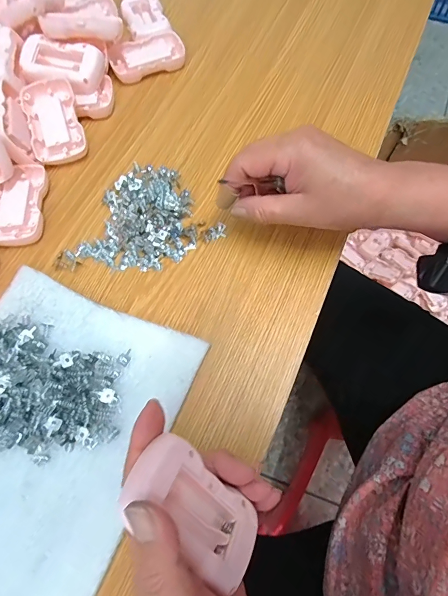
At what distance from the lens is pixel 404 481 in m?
0.306

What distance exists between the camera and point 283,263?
1.077ft

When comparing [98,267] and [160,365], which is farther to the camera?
[98,267]

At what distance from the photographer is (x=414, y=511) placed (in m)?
0.268

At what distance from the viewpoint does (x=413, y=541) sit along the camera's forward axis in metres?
0.261

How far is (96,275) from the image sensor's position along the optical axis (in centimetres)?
33.1

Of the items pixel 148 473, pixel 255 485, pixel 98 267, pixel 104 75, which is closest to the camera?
pixel 148 473

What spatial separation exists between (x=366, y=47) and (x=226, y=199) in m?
0.309

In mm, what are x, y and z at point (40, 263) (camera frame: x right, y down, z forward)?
(-173, -32, 340)

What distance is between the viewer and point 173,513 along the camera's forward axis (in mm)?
194

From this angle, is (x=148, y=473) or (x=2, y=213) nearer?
(x=148, y=473)

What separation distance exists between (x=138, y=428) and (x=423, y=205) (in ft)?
0.809

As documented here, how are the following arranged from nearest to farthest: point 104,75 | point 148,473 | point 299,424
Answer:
point 148,473, point 104,75, point 299,424

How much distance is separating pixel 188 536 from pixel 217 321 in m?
0.158

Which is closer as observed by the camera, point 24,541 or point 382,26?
point 24,541

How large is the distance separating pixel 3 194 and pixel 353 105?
0.385 m

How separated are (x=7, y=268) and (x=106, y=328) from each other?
0.410 ft

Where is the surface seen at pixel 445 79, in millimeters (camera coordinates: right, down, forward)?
(923, -912, 1502)

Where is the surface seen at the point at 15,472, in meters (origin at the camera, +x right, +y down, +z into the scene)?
(-0.153, 0.128, 0.263)

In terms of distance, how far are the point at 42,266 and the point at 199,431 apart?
211 mm

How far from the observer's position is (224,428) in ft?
0.897

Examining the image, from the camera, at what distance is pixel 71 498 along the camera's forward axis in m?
0.254

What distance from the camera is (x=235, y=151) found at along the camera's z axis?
37.7cm
